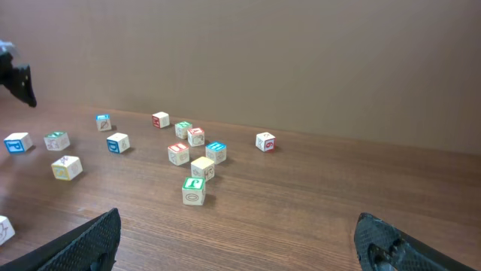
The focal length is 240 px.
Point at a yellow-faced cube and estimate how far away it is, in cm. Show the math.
Pixel: (203, 165)
Endpoints: (191, 168), (213, 168)
Size in the image = 213 - 191 = 22 px
Real size: about 3.8 cm
Depth = focal length * real size / size in the image = 240 * 3.8 / 22 = 41.5 cm
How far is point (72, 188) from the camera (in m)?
0.39
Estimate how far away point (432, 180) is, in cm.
44.8
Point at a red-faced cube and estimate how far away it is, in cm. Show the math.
Pixel: (264, 138)
Endpoints: (255, 141), (274, 141)
Size in the image = 274 - 255 = 19 px
Real size: about 4.0 cm
Depth = focal length * real size / size in the image = 240 * 4.0 / 19 = 50.5 cm
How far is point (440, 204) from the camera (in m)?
0.39
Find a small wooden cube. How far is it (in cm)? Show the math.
Pixel: (68, 168)
Endpoints: (63, 157), (70, 179)
Size in the image = sqrt((70 - 63)^2 + (179 - 157)^2) = 23 px
Real size: about 4.1 cm
Depth = focal length * real size / size in the image = 240 * 4.1 / 23 = 42.8 cm
